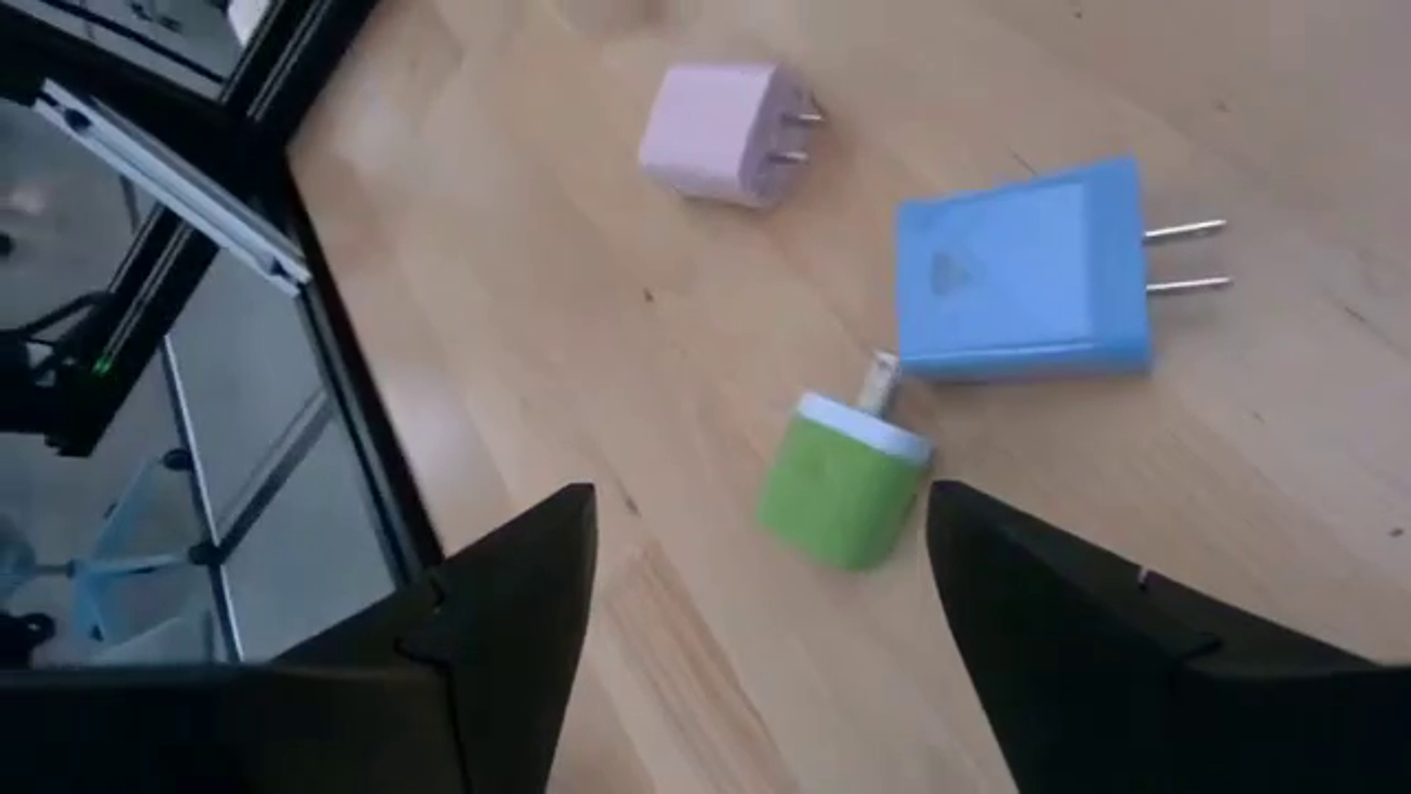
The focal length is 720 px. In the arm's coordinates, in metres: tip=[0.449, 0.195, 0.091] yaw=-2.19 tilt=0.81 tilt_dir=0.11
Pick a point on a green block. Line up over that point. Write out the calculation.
Green block: at (845, 477)
Going straight down, the gripper lands at: (962, 527)
Gap right in the picture ≈ -0.020 m
Gap up in the picture ≈ 0.012 m
Picture right, in the arm's axes = (cos(yaw), sin(yaw)) = (cos(-2.19), sin(-2.19)) = (-0.580, -0.814)
Picture up, in the arm's axes = (-sin(yaw), cos(yaw)) = (0.814, -0.580)
Move = gap right · picture right + gap up · picture up = -0.020 · (-0.580, -0.814) + 0.012 · (0.814, -0.580) = (0.021, 0.009) m
Target = tip + move = (0.449, 0.195) + (0.021, 0.009) = (0.470, 0.204) m
Distance to move = √(0.021² + 0.009²) = 0.023 m
Lined up before the move (within 0.02 m)? 0.023 ≥ 0.02, so no
